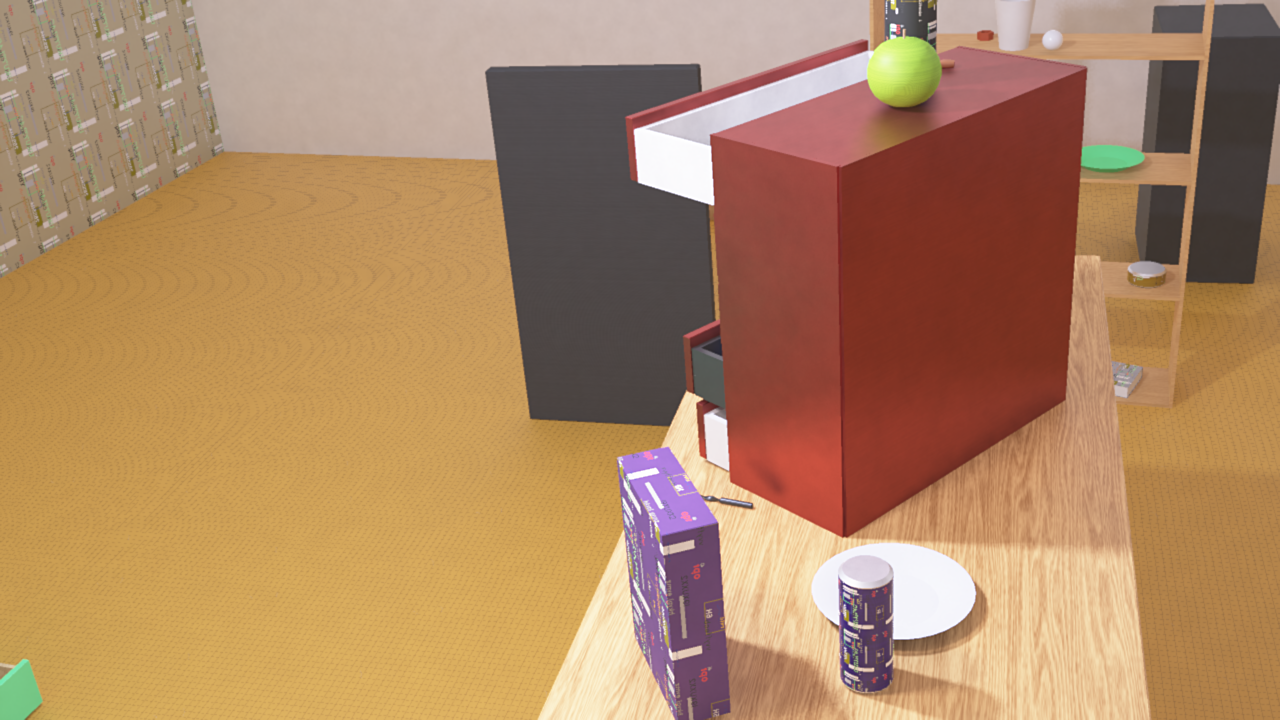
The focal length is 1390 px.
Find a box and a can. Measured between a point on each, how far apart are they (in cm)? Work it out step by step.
Box: pixel (675, 583), depth ≈ 128.2 cm
Can: pixel (866, 623), depth ≈ 133.3 cm
Difference in the image plane ≈ 19.0 cm
Depth difference = 133.3 − 128.2 = 5.1 cm
Straight-line distance = √(difference in the image plane² + depth difference²) = √(19.0² + 5.1²) = 19.7 cm
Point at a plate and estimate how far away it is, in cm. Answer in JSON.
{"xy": [918, 588], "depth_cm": 151.6}
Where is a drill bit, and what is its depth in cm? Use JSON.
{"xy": [729, 501], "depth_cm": 169.7}
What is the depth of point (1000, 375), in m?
1.740
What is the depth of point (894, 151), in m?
1.468
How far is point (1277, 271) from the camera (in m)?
3.915
